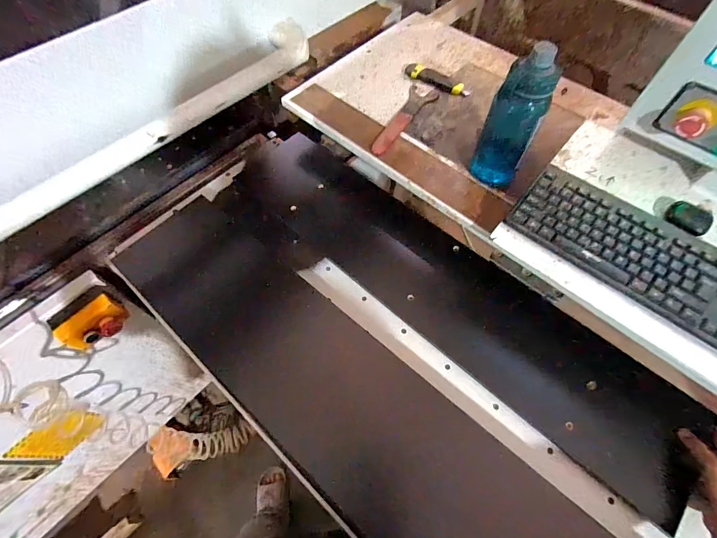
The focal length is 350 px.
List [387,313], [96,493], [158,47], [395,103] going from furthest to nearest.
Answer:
1. [96,493]
2. [395,103]
3. [387,313]
4. [158,47]

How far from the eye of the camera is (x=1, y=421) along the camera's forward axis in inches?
29.71

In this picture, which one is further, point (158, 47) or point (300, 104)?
point (300, 104)

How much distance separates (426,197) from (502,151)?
0.493 ft

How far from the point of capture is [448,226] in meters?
0.731

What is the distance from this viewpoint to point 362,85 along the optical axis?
0.811 m

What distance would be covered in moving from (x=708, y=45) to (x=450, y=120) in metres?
0.399

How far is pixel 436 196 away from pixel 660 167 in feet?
1.196

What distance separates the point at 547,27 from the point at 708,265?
884 mm

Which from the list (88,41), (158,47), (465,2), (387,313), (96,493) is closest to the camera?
(88,41)

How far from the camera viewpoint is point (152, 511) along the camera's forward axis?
1.263 metres

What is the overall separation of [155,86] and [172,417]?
3.853ft

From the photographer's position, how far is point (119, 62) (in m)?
0.485

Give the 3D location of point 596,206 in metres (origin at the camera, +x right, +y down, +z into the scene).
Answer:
(0.377, -0.099, 0.552)

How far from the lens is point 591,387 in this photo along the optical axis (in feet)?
1.972

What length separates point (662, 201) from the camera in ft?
1.857

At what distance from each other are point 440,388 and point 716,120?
556 mm

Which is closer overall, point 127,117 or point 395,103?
point 127,117

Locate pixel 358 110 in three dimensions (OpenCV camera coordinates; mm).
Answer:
(1, -346, 762)

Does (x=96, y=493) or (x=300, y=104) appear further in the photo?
(x=96, y=493)

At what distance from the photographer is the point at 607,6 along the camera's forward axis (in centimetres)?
95.4

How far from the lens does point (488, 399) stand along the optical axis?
60.3 cm

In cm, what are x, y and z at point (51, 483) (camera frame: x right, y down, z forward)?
(-85.0, 59.4, 97.2)
